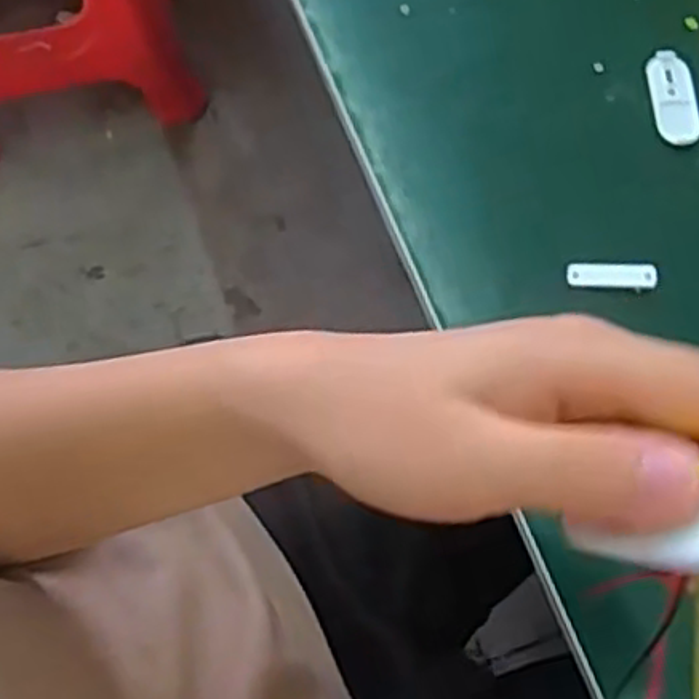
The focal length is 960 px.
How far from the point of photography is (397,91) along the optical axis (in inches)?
17.95

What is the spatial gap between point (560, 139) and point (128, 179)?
3.373 ft

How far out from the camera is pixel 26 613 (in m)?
0.356

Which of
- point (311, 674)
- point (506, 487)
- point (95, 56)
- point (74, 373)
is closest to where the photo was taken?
point (506, 487)

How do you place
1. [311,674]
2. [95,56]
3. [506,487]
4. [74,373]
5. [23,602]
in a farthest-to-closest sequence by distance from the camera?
[95,56], [311,674], [23,602], [74,373], [506,487]

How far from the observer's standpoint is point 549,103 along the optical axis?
447 millimetres

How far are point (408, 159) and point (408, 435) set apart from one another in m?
0.249

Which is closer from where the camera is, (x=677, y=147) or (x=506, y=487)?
(x=506, y=487)

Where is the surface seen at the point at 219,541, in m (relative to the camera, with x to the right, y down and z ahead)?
(-0.056, 0.085, 0.435)

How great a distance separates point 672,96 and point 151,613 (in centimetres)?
32.9

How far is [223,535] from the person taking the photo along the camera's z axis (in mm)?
439

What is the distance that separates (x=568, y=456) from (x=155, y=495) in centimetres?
14.5

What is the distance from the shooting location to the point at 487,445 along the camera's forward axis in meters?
0.215

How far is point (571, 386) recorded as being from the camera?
21.6 cm

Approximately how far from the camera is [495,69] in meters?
0.457

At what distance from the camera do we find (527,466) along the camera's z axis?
21.0 cm

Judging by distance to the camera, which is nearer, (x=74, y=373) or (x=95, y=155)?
(x=74, y=373)

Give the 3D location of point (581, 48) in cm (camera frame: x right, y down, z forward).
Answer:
(11.2, -14.5, 45.2)

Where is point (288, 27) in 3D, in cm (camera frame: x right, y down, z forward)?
(-8.7, -47.2, 141.2)

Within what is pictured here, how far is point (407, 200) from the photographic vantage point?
44.6cm

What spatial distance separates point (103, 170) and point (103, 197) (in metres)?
0.039

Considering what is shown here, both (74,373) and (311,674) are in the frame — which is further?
(311,674)

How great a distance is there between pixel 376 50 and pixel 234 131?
90.7 cm
